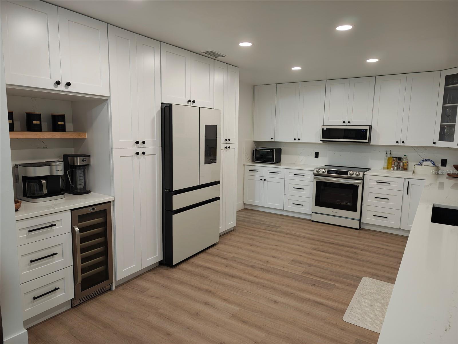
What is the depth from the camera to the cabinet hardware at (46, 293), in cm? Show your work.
Edge pixels: (32, 299), (59, 287)
True size across the view ≈ 22.3 cm
Size in the image = √((59 − 32)² + (299 − 287)²) = 30 px
Focal length ≈ 320 px
Distance from the camera = focal length × true size / size in the image = 320 × 22.3 / 30 = 237.9 cm
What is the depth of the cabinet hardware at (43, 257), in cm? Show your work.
Edge pixels: (30, 261), (57, 253)
True size across the view ≈ 21.9 cm
Size in the image = √((57 − 30)² + (261 − 253)²) = 28 px
Distance from the camera = focal length × true size / size in the image = 320 × 21.9 / 28 = 250.3 cm
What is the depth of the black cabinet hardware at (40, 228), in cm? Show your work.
Edge pixels: (27, 231), (56, 224)
True size across the view ≈ 22.3 cm
Size in the image = √((56 − 27)² + (231 − 224)²) = 30 px
Distance from the camera = focal length × true size / size in the image = 320 × 22.3 / 30 = 237.9 cm
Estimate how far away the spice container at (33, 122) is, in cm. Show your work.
Edge pixels: (33, 112), (33, 131)
True size across the view ≈ 16.7 cm
Size in the image = 131 − 112 = 19 px
Distance from the camera = focal length × true size / size in the image = 320 × 16.7 / 19 = 281.3 cm
